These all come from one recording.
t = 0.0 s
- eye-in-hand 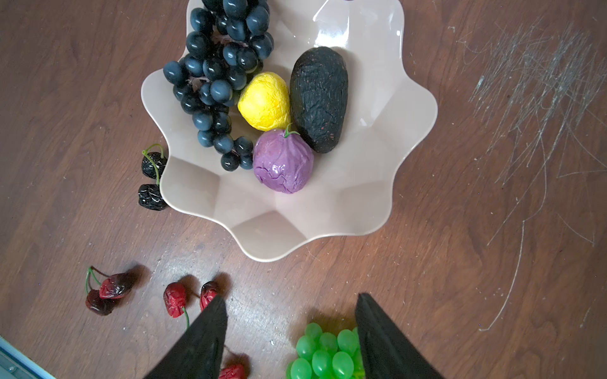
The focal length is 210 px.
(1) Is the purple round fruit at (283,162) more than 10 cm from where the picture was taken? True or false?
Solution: true
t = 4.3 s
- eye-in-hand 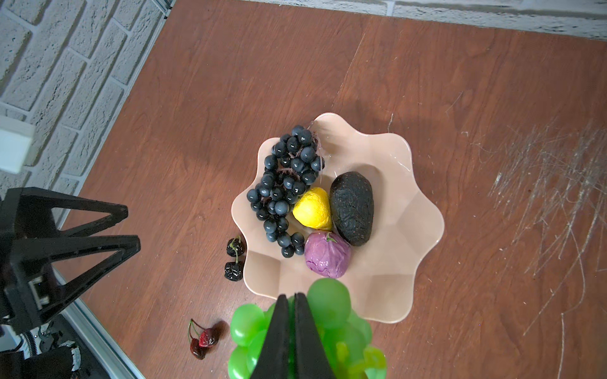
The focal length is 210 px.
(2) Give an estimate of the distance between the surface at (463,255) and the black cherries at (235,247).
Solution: Somewhere around 31.5 cm.
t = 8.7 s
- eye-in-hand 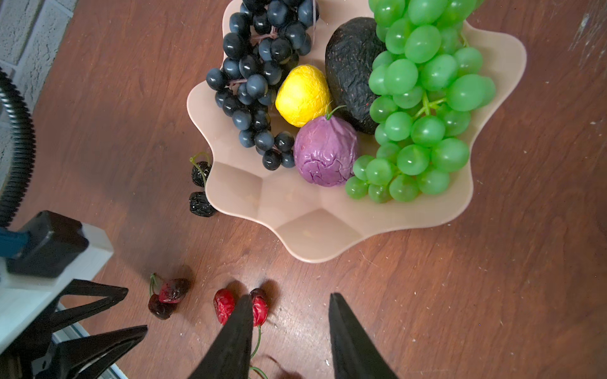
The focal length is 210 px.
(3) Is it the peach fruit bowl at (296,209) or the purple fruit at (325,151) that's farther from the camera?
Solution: The peach fruit bowl is the more distant one.
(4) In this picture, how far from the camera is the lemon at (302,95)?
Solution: I'd say 18.8 cm.
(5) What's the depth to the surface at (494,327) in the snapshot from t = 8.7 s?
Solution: Looks like 16.8 cm.
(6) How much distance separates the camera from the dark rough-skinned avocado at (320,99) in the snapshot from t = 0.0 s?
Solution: Estimated at 19.1 cm.
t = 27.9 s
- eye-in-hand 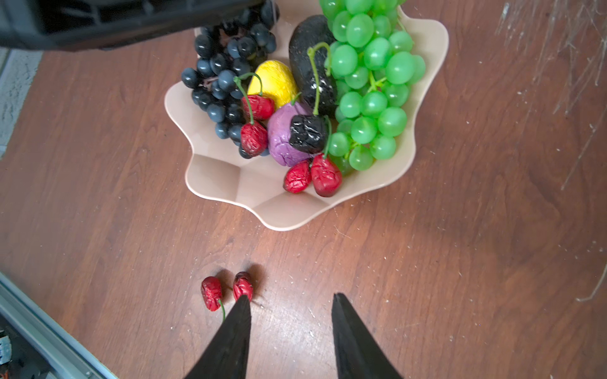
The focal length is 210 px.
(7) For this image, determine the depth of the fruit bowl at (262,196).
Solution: Looks like 20.5 cm.
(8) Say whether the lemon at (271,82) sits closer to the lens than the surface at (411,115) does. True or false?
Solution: false
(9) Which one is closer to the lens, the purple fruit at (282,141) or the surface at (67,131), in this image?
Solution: the purple fruit at (282,141)
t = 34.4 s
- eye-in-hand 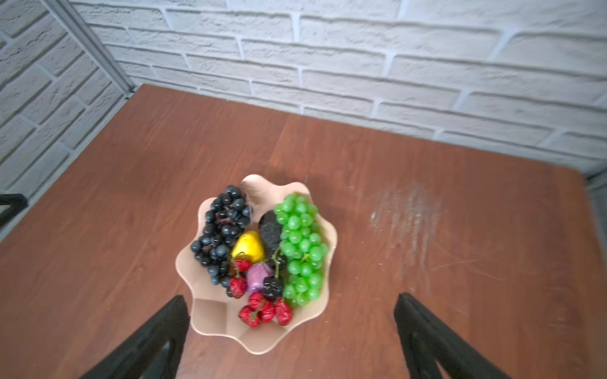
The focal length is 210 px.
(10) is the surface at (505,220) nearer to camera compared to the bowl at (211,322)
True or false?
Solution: false
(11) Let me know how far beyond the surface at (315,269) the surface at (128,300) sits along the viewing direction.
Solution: 7.6 cm more distance.
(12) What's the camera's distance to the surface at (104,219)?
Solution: Depth: 47.9 cm.
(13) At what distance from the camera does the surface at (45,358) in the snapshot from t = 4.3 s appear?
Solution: About 40.5 cm from the camera.
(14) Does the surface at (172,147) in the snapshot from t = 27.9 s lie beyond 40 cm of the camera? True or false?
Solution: false
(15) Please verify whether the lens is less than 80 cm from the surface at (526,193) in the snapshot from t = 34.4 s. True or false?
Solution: true
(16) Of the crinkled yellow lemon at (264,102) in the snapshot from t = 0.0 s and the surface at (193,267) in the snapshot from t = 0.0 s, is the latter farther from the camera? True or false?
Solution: true
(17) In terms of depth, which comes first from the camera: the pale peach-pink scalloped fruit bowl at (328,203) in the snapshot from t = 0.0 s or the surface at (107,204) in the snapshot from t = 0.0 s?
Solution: Should be the pale peach-pink scalloped fruit bowl at (328,203) in the snapshot from t = 0.0 s.
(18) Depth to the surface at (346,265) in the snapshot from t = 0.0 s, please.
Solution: 23.3 cm or so.
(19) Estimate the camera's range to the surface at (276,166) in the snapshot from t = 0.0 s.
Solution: The camera is 19.0 cm from the surface at (276,166) in the snapshot from t = 0.0 s.
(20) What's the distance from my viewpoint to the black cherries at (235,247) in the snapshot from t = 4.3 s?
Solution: 34.2 cm.
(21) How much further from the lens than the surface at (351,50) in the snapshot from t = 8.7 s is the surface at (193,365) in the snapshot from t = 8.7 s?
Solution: Roughly 7.6 cm.
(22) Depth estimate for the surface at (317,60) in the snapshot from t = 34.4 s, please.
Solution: The camera is 43.0 cm from the surface at (317,60) in the snapshot from t = 34.4 s.
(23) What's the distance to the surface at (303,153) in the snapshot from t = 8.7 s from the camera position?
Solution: 17.8 cm.
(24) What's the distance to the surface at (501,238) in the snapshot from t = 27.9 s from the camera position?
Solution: About 18.2 cm.
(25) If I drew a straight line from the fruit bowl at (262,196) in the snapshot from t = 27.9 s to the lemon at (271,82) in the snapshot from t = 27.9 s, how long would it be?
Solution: About 10.5 cm.
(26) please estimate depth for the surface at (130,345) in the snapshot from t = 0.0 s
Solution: 24.6 cm from the camera.
